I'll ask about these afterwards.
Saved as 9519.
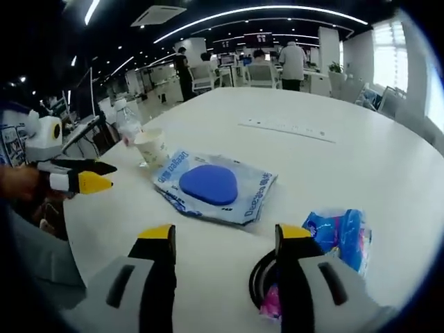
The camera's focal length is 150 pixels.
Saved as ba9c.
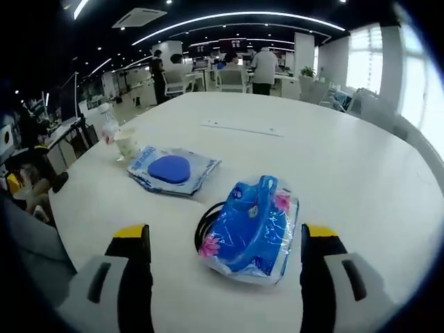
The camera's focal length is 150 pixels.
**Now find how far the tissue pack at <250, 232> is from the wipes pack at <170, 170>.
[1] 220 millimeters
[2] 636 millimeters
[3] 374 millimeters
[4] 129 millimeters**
1

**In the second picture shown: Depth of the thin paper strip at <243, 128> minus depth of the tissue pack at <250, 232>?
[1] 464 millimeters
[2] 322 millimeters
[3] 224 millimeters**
2

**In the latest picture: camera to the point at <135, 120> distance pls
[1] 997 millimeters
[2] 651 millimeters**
2

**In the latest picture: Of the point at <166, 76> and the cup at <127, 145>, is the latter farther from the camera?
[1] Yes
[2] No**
2

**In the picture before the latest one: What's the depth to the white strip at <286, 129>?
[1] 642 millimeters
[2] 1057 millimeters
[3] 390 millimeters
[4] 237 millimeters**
3

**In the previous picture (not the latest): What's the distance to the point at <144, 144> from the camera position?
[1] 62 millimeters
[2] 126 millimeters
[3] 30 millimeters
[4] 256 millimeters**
4

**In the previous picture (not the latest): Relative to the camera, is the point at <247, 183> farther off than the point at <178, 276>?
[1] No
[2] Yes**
2

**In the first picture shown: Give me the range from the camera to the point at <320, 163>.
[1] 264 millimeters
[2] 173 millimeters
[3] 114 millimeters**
1

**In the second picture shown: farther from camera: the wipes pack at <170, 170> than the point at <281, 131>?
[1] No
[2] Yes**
1

